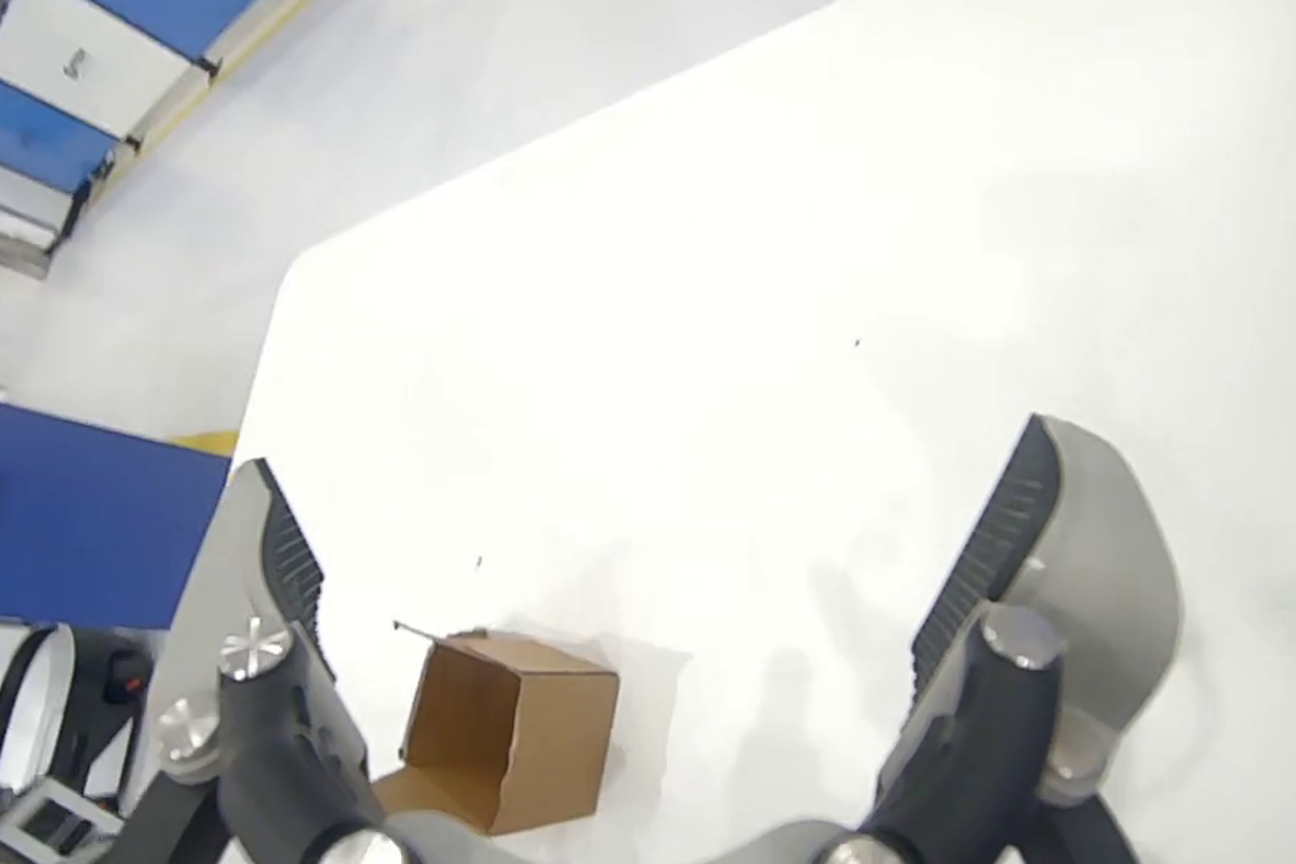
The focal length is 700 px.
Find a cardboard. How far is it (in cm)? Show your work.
Pixel: (544, 750)
Edges: (411, 714), (605, 755)
Size in the image = √((605 - 411)² + (755 - 714)²) = 198 px
Physical size ≈ 11.4 cm
Distance from the camera = focal length · physical size / size in the image = 700 · 11.4 / 198 = 40.3 cm
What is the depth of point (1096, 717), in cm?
7.4
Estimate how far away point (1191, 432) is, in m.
0.282
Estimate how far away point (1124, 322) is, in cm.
30.9
